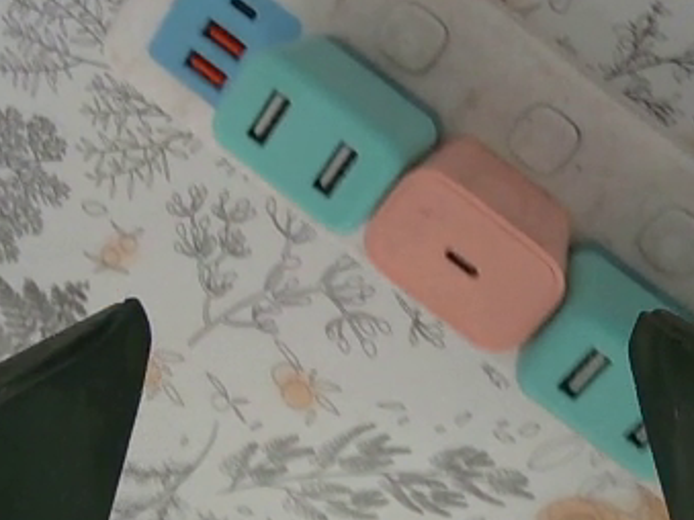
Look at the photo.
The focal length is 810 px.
In standard image coordinates, where y grows downward, which of the blue outlet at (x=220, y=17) or the teal plug at (x=312, y=119) has the smaller y value?
The blue outlet
If the pink plug at (x=465, y=234) started tipping sideways toward the blue outlet, which side of the pink plug at (x=465, y=234), left or right as the camera sees it, would need a brace?
Left
After a horizontal flip of the picture, which one should I tell a viewer is the leftmost, the pink plug at (x=465, y=234) or the blue outlet?
The pink plug
